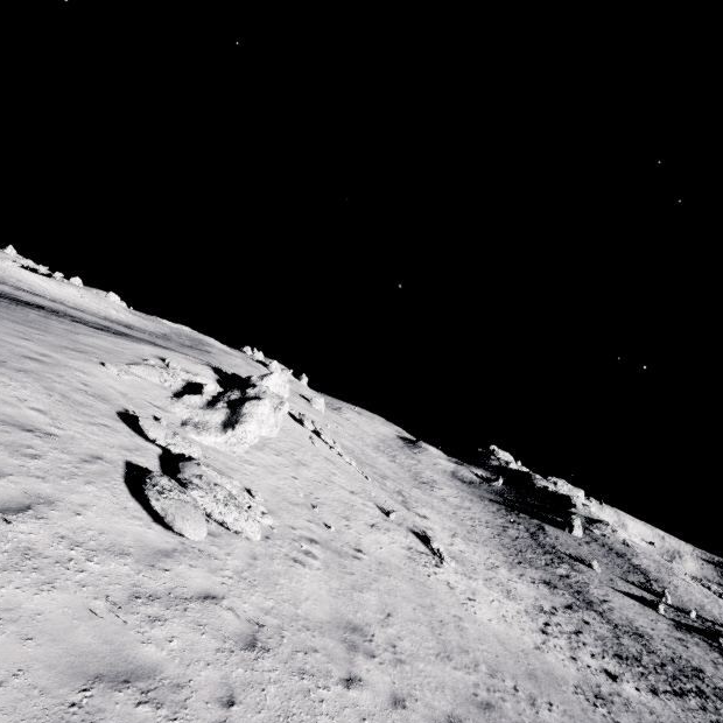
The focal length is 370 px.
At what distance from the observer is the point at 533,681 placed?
1260 centimetres

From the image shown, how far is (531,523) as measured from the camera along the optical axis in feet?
211

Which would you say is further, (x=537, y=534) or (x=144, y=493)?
(x=537, y=534)

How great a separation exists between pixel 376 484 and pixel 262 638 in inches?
950

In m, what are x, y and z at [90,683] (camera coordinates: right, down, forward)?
(-2.91, 3.48, 4.01)

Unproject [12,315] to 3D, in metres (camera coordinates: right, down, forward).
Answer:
(-14.00, -1.80, 15.18)

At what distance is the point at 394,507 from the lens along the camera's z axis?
24.9 m

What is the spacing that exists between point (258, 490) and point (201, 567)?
6188 mm

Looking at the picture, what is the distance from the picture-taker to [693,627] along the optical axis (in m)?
41.3

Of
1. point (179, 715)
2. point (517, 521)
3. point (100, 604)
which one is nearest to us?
point (179, 715)

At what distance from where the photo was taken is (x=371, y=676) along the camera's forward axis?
7.44 m

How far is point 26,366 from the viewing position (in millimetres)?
10397

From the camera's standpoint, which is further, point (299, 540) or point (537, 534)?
point (537, 534)

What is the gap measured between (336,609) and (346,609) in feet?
1.67

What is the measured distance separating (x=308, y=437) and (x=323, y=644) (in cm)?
1670

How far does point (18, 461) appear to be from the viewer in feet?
22.3

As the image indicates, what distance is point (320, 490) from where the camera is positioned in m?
18.1

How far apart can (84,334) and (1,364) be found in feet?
28.9

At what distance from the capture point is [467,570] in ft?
73.7

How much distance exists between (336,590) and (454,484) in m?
71.9

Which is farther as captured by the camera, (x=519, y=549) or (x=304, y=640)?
(x=519, y=549)

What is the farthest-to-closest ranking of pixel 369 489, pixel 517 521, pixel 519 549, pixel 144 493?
1. pixel 517 521
2. pixel 519 549
3. pixel 369 489
4. pixel 144 493

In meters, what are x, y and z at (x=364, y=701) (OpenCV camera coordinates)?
(0.06, 6.05, 6.56)
